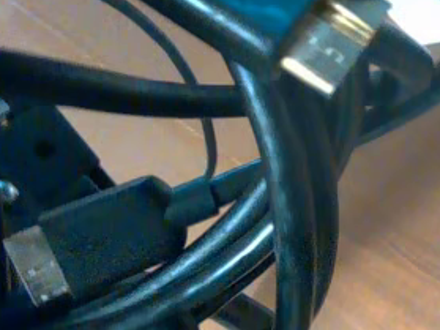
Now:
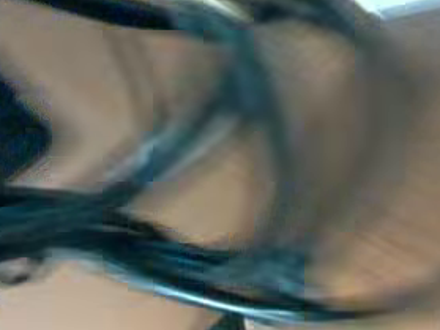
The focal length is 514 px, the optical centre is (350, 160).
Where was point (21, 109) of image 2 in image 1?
moved
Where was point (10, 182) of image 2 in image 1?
moved
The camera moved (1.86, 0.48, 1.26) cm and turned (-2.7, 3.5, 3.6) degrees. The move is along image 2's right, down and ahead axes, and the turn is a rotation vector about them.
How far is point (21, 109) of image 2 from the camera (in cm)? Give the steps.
Match in image 1: it moved, so can't triangulate
Depth by eye ≈ 18.1 cm
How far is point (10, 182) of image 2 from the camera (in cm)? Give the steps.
Match in image 1: it moved, so can't triangulate
Depth by eye ≈ 16.8 cm
